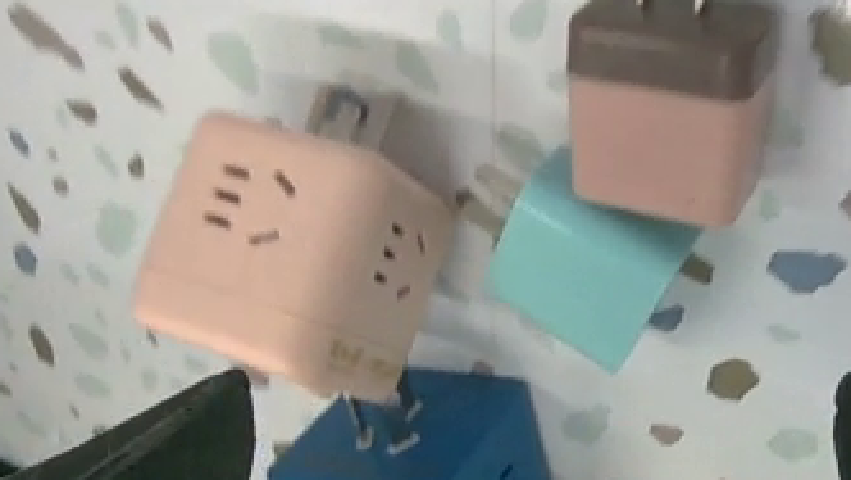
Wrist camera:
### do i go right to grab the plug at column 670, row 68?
Yes

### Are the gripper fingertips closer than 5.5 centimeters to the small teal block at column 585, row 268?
No

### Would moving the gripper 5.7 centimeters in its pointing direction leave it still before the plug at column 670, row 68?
Yes

